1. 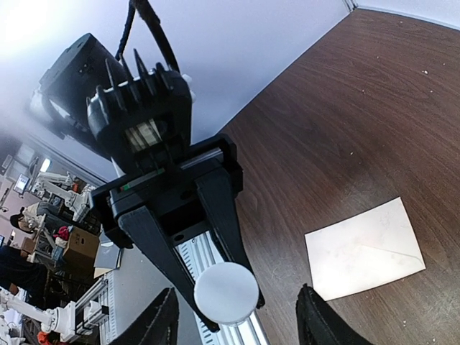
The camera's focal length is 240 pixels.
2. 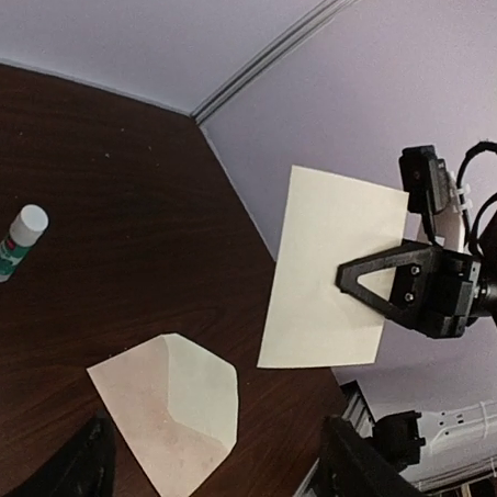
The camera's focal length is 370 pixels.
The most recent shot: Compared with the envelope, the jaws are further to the right in the image.
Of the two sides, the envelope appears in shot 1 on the right.
